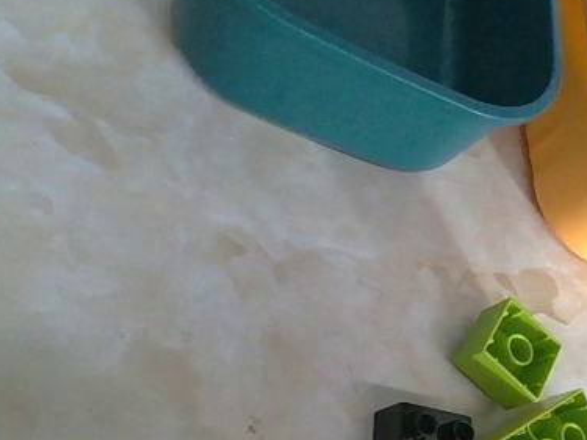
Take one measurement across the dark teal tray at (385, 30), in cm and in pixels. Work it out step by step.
True size ≈ 16.0 cm
Edge pixels: (176, 36), (559, 36)
Apparent size = 559 − 176 = 383 px
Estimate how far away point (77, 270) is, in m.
0.20
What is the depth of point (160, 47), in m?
0.25
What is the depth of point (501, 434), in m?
0.24
